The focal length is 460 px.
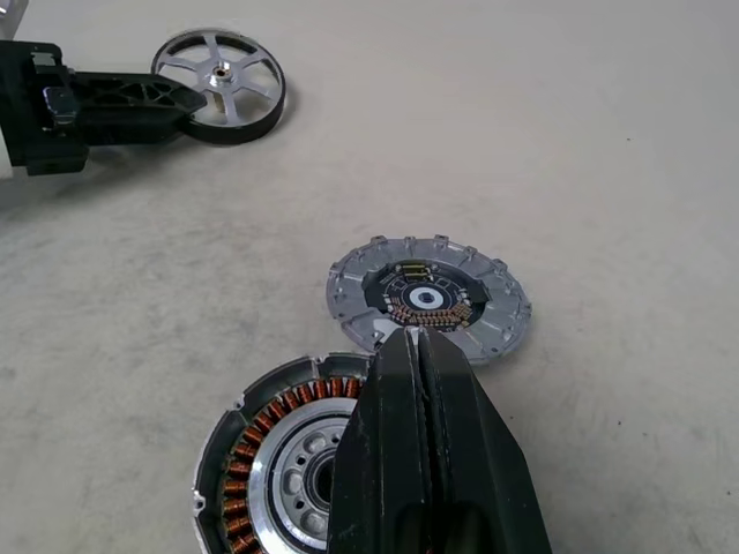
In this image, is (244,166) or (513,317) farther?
(244,166)

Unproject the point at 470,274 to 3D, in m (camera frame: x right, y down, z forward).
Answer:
(0.050, -0.001, 0.219)

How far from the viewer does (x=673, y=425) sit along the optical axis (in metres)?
0.181

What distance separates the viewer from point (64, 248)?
243 mm

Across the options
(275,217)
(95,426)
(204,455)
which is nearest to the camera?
(204,455)

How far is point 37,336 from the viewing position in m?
0.210

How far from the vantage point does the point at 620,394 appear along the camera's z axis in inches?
7.43

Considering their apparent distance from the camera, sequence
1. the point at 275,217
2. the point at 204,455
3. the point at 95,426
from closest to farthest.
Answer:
1. the point at 204,455
2. the point at 95,426
3. the point at 275,217

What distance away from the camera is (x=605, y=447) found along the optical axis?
17.5 centimetres

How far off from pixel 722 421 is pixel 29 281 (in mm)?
322

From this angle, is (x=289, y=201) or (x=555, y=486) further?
(x=289, y=201)

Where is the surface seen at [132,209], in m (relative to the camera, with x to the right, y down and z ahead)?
(-0.133, -0.038, 0.260)

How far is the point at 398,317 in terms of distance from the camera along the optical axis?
0.640ft

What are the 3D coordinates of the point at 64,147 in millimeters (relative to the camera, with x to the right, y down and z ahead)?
(-153, -66, 231)

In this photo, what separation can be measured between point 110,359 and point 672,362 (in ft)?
0.814

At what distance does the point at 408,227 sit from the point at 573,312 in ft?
0.308

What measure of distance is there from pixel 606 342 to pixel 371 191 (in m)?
0.148

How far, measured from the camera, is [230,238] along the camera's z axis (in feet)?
0.813

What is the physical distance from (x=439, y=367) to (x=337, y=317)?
0.377 ft

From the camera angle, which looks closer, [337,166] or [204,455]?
[204,455]

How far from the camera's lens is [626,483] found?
168 mm

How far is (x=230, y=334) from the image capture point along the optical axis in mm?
211

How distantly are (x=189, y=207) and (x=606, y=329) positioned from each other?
227 millimetres
